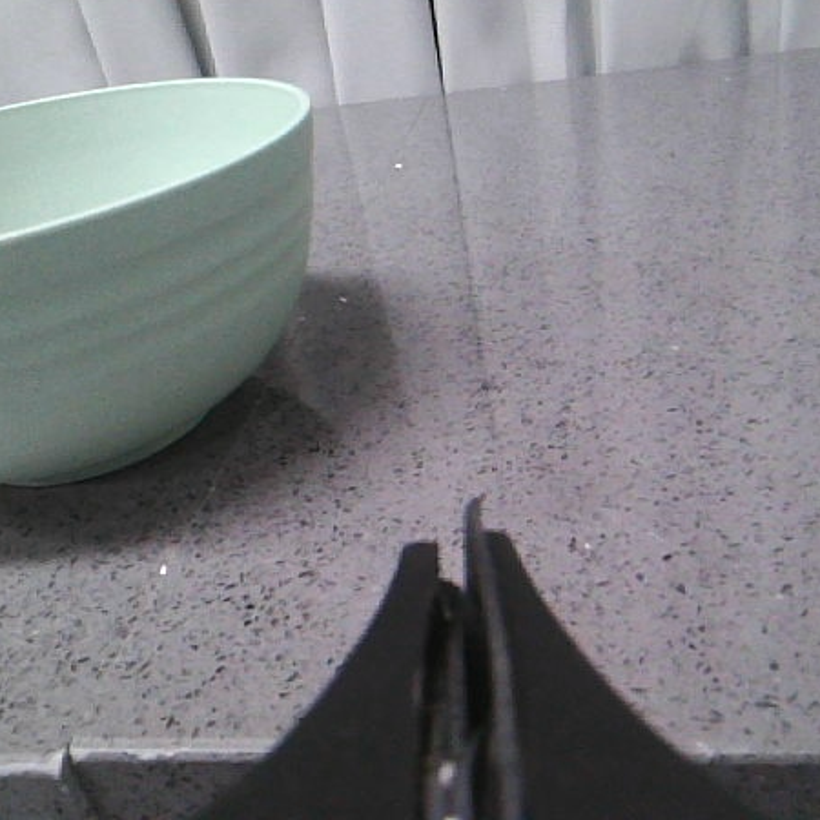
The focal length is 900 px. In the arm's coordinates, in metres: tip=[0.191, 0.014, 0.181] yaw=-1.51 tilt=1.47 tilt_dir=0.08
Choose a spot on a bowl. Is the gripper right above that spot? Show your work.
Bowl: at (86, 259)
Where the gripper would land: below the image
Offset right in the image ≈ -0.085 m
Offset up in the image ≈ 0.109 m
Image right, in the arm's axes = (cos(yaw), sin(yaw)) = (cos(-1.51), sin(-1.51)) = (0.061, -0.998)
Image up, in the arm's axes = (-sin(yaw), cos(yaw)) = (0.998, 0.061)
Move = offset right × image right + offset up × image up = -0.085 × (0.061, -0.998) + 0.109 × (0.998, 0.061) = (0.104, 0.091) m
Goal = tip + move = (0.191, 0.014) + (0.104, 0.091) = (0.295, 0.105) m
Distance to move = √(0.104² + 0.091²) = 0.138 m
Lined up (within 0.02 m)? 0.138 ≥ 0.02, so no
